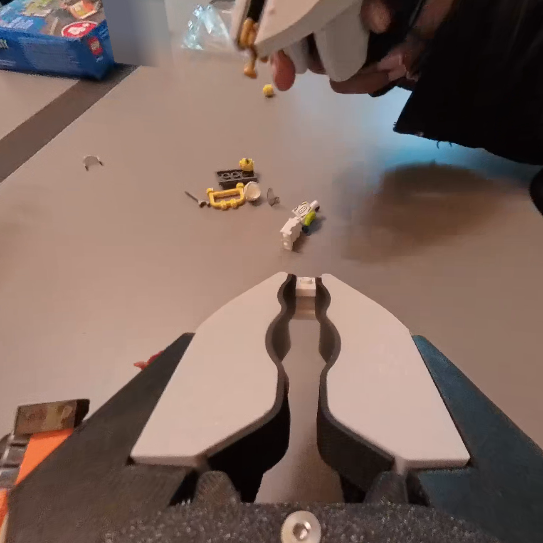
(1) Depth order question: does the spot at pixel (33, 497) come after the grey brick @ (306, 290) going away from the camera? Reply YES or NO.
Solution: NO
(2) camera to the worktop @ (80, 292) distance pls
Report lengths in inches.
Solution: Looks like 9 inches.
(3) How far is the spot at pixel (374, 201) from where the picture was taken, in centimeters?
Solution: About 27 centimeters from the camera.
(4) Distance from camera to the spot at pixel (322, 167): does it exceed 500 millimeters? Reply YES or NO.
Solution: NO
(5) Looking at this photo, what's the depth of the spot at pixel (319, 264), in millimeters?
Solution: Around 231 millimeters.
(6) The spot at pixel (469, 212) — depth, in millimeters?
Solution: It's 252 millimeters away.
